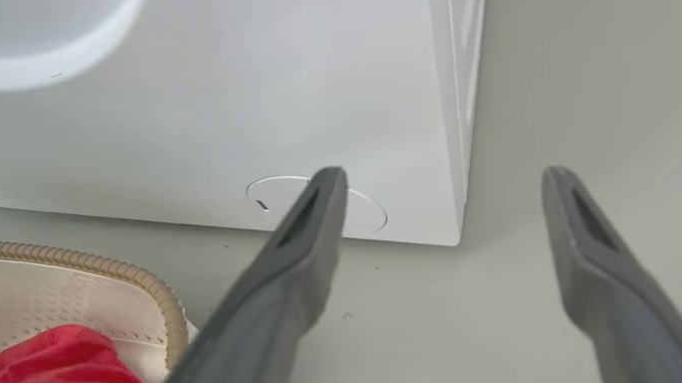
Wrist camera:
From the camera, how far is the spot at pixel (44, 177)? 48.3 centimetres
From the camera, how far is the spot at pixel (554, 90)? 52.9 centimetres
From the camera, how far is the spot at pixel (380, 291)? 46.8 centimetres
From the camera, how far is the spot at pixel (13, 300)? 46.0 centimetres
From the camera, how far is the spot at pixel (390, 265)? 47.7 centimetres
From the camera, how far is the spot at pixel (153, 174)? 43.0 centimetres
